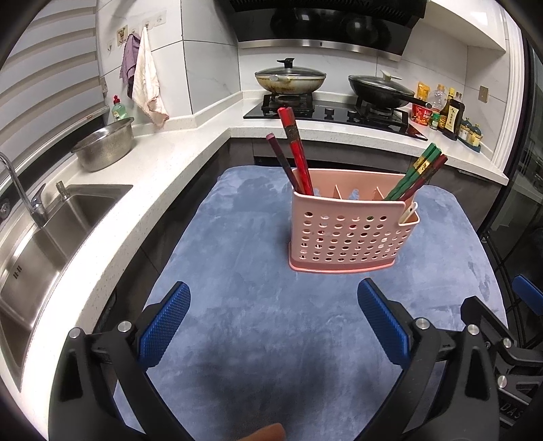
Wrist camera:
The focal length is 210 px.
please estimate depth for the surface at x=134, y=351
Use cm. 5.5 cm
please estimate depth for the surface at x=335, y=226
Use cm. 24.7 cm
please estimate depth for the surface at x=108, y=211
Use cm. 34.7 cm
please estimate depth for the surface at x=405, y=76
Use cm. 80.2 cm
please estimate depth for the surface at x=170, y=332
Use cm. 8.3 cm
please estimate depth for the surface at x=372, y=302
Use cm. 9.1 cm
